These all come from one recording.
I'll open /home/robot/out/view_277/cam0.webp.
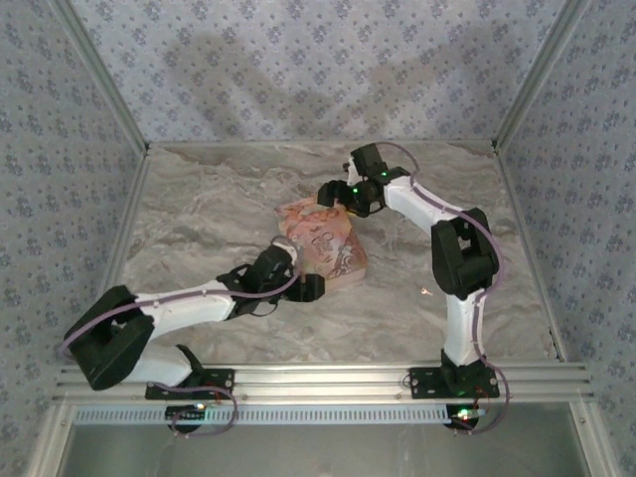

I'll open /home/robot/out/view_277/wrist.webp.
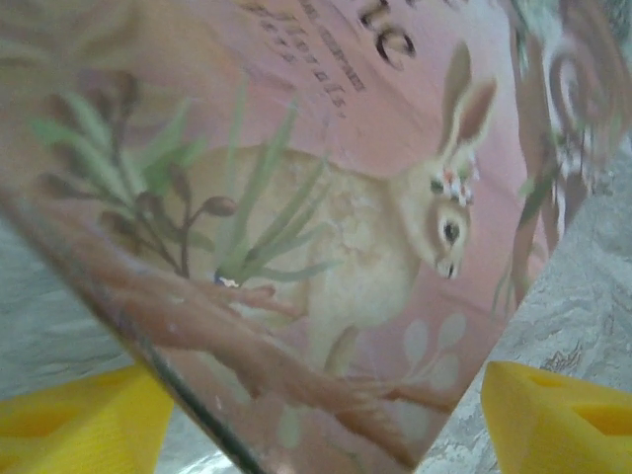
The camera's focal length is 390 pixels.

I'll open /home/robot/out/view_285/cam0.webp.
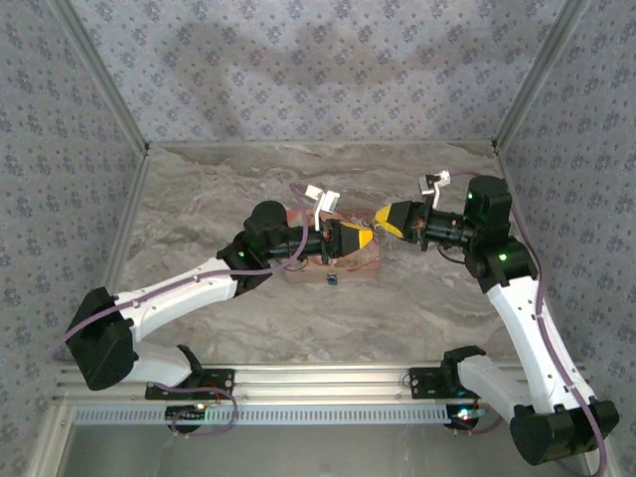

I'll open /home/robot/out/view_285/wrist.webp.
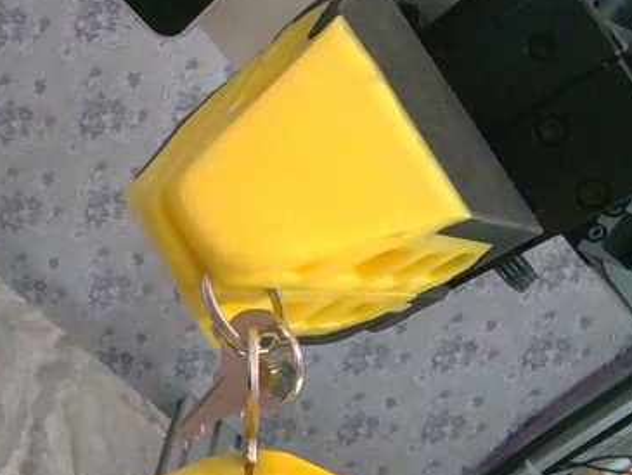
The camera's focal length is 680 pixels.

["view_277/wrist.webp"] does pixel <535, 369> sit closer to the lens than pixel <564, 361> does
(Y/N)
Y

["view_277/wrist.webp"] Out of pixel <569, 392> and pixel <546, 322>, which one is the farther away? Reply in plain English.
Seen from the camera, of pixel <569, 392> and pixel <546, 322> the further one is pixel <546, 322>.

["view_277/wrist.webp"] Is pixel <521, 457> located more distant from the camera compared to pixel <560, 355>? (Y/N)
N

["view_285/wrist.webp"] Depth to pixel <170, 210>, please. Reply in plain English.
Pixel <170, 210> has a depth from the camera of 8.2 cm.

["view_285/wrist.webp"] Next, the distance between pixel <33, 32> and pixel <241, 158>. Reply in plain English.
The straight-line distance between pixel <33, 32> and pixel <241, 158> is 54.9 cm.

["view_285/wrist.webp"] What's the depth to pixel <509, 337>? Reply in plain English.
Pixel <509, 337> has a depth from the camera of 67.3 cm.

